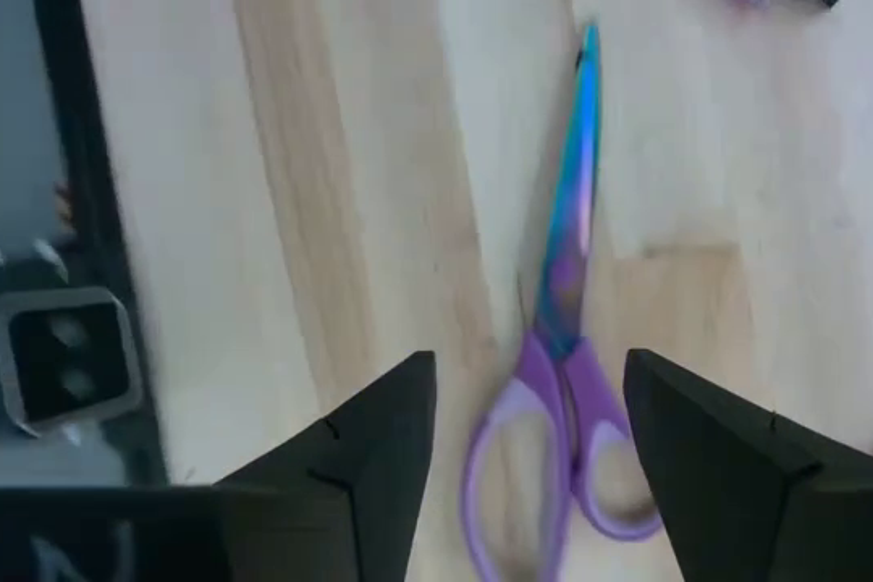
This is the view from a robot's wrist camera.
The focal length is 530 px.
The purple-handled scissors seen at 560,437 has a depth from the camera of 18.6 centimeters.
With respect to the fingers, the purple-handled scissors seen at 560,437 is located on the right.
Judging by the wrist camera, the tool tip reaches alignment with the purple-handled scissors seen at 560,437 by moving down.
